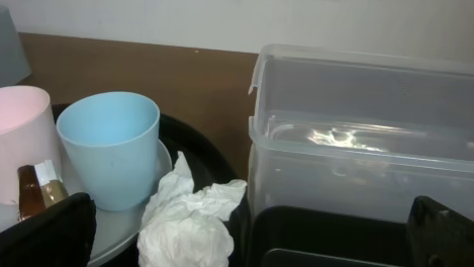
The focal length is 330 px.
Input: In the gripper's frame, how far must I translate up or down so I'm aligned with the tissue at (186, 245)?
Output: down: 4.5 inches
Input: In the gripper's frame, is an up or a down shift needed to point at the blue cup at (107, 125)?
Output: down
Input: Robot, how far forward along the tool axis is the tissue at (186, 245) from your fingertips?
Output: 3.4 inches
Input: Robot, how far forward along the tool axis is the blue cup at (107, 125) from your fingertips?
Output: 7.1 inches
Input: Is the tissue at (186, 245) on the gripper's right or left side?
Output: left
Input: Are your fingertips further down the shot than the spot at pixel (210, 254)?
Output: no
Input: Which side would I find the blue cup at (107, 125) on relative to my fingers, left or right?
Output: left
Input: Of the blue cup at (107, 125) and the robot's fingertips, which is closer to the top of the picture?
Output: the blue cup at (107, 125)
